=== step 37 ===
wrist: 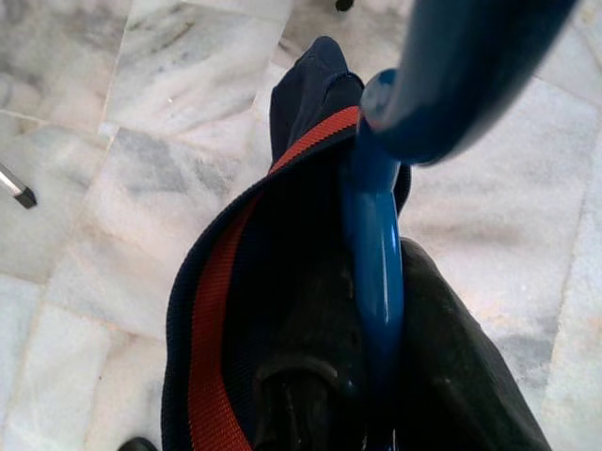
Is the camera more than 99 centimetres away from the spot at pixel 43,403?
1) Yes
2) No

2) No

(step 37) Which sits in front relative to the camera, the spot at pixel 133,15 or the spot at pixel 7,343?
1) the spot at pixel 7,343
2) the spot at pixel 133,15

1) the spot at pixel 7,343

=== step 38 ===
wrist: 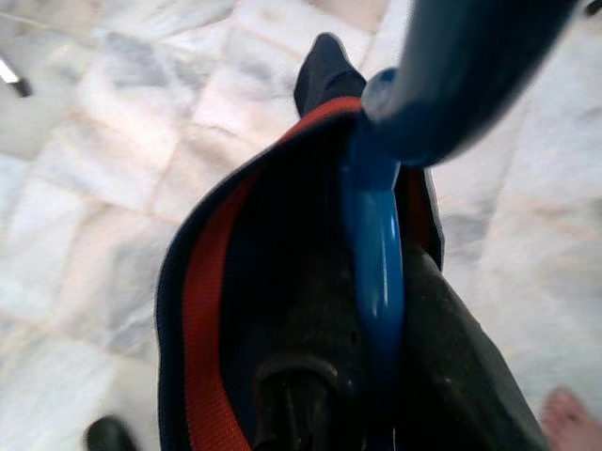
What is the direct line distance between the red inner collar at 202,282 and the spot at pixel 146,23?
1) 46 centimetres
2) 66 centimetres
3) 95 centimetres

3) 95 centimetres

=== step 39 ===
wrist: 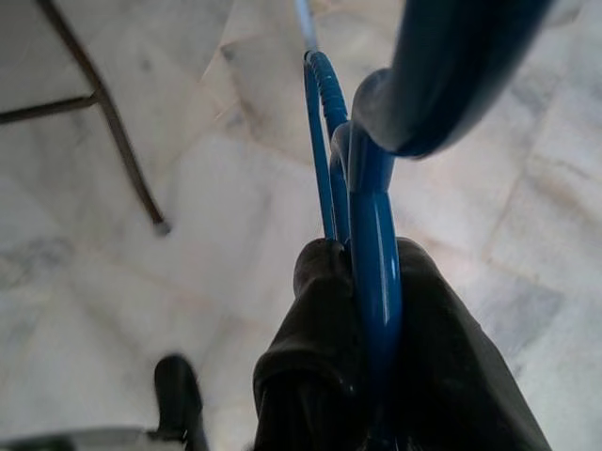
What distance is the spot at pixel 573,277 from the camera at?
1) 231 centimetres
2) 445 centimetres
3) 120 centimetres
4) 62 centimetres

4) 62 centimetres

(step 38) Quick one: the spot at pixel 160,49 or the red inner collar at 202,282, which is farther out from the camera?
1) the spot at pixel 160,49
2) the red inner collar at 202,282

1) the spot at pixel 160,49

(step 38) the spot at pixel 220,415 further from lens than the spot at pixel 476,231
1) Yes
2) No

2) No

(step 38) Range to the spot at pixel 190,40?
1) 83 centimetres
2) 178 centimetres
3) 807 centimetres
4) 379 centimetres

1) 83 centimetres

